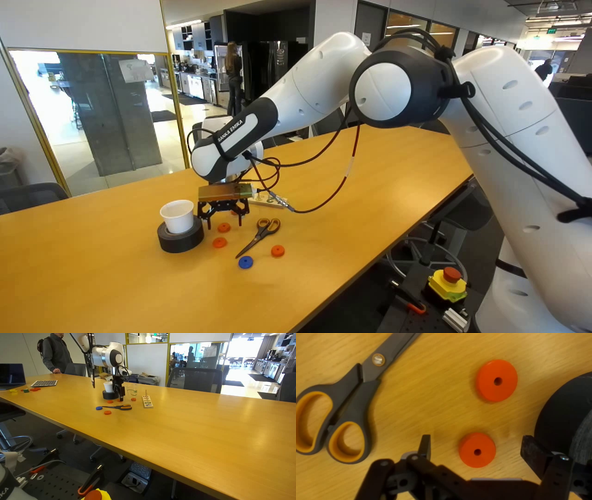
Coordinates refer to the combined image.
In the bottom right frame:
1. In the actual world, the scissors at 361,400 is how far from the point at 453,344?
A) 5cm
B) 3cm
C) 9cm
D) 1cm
C
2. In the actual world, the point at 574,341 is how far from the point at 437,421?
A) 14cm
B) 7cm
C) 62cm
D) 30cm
A
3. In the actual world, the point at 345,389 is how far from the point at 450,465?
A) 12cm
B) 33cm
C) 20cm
A
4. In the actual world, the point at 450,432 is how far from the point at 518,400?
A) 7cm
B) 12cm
A
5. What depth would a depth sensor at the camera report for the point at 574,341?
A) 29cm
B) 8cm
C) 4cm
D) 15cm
D
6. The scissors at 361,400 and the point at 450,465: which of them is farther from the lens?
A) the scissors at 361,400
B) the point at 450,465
B
